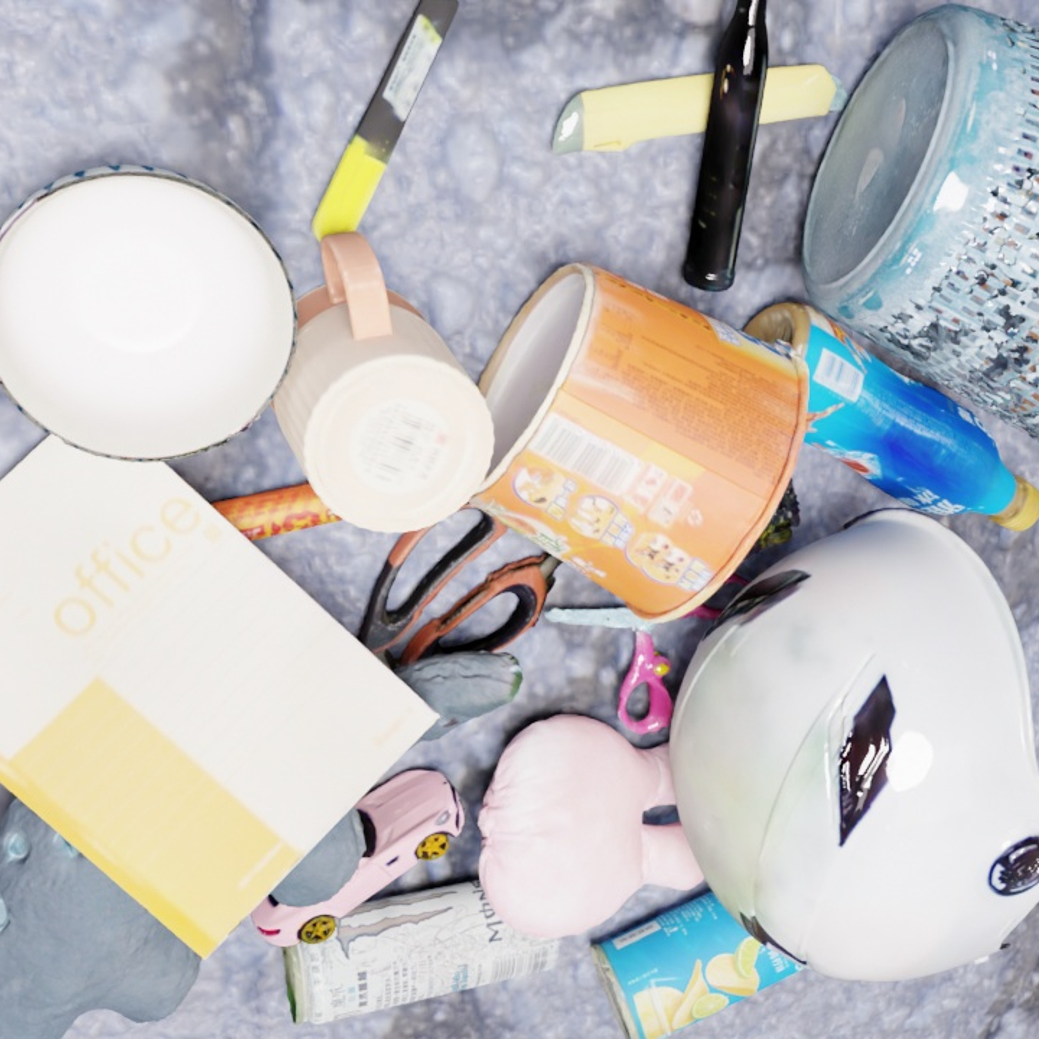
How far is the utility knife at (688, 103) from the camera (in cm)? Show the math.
Opposite edges: (552, 131), (840, 82)
Physical span parallel to the image plane ≈ 14.0 cm
Span in pixels = √((840 − 552)² + (131 − 82)²) = 292 px
Focal length ≈ 1320 px
Depth = focal length × physical span ÷ span in pixels = 1320 × 14.0 ÷ 292 = 63.3 cm
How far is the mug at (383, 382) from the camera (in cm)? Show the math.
Opposite edges: (320, 242), (487, 473)
Physical span parallel to the image plane ≈ 12.3 cm
Span in pixels = √((487 − 320)² + (473 − 242)²) = 285 px
Depth = focal length × physical span ÷ span in pixels = 1320 × 12.3 ÷ 285 = 57.0 cm
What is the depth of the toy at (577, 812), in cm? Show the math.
Opposite edges: (478, 876), (703, 876)
Physical span parallel to the image plane ≈ 12.7 cm
Span in pixels = 703 − 478 = 225 px
Depth = focal length × physical span ÷ span in pixels = 1320 × 12.7 ÷ 225 = 74.5 cm
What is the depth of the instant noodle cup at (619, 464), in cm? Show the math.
Opposite edges: (480, 378), (778, 508)
Physical span parallel to the image plane ≈ 15.1 cm
Span in pixels = √((778 − 480)² + (508 − 378)²) = 325 px
Depth = focal length × physical span ÷ span in pixels = 1320 × 15.1 ÷ 325 = 61.3 cm
